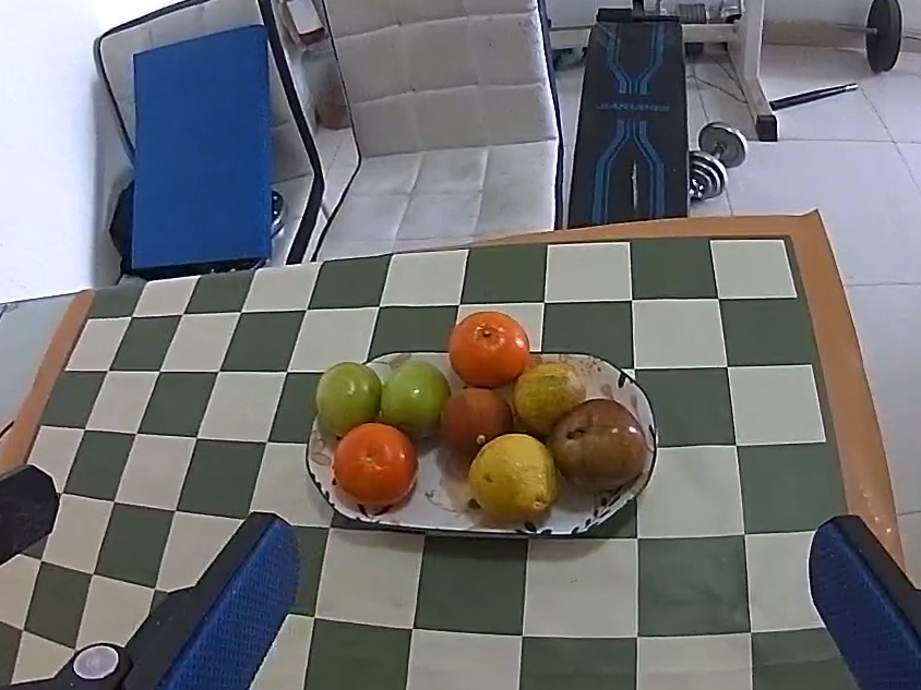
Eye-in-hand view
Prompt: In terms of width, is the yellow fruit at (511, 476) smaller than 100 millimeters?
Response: Yes

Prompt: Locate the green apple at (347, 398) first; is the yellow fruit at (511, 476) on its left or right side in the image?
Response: Right

